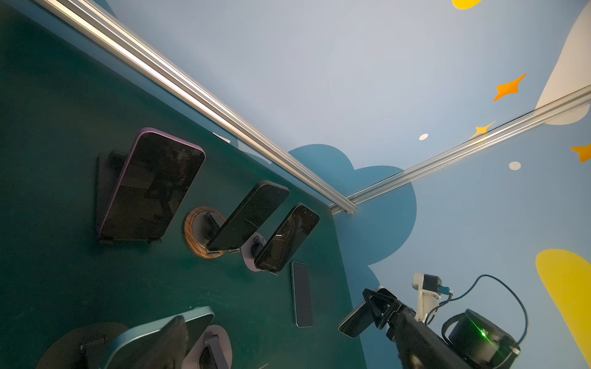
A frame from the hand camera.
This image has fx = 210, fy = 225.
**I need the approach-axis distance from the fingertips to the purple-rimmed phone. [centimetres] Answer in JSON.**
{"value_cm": 15.9}

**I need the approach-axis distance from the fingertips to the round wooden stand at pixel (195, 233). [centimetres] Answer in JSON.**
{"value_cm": 23.3}

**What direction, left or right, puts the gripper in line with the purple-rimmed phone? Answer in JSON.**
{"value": "left"}

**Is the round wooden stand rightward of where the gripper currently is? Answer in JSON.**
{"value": false}

